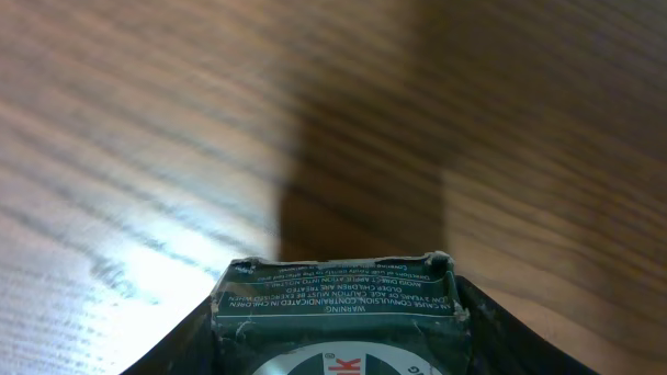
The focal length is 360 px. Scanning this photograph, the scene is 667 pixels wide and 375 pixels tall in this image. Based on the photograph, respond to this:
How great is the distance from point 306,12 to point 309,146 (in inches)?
1.82

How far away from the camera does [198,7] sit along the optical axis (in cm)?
11.8

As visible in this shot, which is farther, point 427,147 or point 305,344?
point 427,147

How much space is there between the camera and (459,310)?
0.238ft

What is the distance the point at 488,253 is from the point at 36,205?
6.71 inches

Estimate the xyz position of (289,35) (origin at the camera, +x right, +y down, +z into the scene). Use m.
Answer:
(-0.015, -0.053, 0.123)

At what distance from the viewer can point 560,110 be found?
14.1cm

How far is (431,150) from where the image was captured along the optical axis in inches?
5.38

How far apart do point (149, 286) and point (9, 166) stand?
6.2 cm

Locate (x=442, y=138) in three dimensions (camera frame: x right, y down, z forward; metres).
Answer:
(0.042, -0.019, 0.136)

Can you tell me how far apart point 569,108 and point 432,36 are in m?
0.063

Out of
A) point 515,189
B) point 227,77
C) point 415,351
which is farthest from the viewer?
point 515,189

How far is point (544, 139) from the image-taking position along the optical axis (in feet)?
0.465

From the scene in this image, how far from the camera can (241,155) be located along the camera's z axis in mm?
128

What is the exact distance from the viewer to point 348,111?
0.427 feet

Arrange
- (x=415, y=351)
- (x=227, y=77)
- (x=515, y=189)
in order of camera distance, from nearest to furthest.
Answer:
(x=415, y=351)
(x=227, y=77)
(x=515, y=189)

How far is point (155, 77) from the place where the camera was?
12.0cm

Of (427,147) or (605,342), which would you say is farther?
(605,342)

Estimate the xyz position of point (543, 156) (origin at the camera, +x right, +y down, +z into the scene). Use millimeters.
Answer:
(84, -13, 143)

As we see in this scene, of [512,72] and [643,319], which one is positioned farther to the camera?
[643,319]

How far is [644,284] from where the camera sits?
0.524ft

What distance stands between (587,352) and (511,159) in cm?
10.0

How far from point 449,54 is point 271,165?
7.7 centimetres
